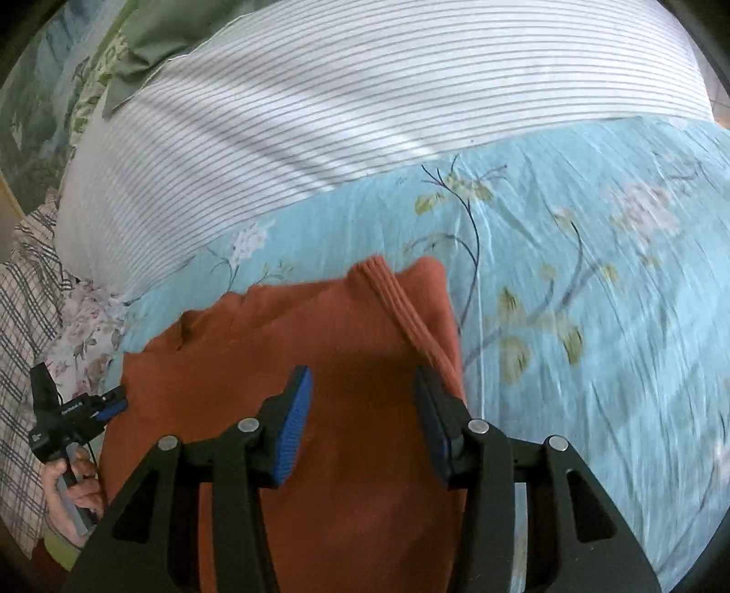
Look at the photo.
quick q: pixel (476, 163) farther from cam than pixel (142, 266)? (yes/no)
No

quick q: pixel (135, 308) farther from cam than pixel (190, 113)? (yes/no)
Yes

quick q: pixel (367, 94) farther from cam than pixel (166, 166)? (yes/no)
No

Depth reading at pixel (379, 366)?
13.9 cm

